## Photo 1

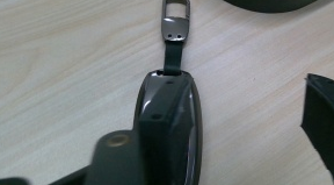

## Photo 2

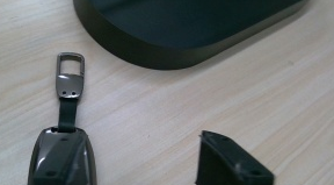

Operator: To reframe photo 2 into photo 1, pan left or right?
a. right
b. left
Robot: b.
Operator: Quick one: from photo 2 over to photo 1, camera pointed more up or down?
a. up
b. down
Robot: b.
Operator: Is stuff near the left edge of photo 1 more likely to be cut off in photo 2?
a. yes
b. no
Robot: a.
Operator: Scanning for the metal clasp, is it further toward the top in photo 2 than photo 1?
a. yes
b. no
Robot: b.
